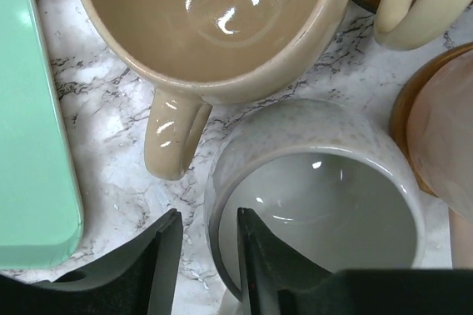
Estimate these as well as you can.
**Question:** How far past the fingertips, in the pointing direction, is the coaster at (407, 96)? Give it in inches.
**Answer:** Around 2.6 inches to go.

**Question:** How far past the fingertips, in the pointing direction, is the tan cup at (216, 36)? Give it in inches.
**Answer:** Around 3.8 inches to go.

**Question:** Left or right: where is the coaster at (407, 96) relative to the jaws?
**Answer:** Should be right.

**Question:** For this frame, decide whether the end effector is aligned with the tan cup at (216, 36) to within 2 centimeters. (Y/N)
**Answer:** N

